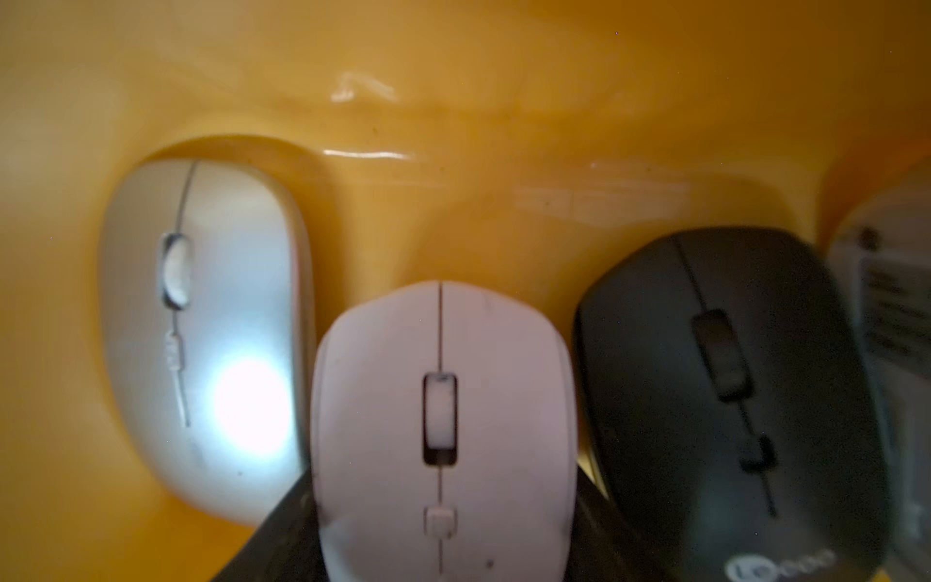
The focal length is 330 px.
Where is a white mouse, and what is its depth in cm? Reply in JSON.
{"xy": [444, 396], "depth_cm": 7.6}
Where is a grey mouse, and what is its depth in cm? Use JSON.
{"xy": [205, 249], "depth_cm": 8.5}
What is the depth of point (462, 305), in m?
0.078
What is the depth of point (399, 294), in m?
0.078
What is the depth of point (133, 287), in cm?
8.9
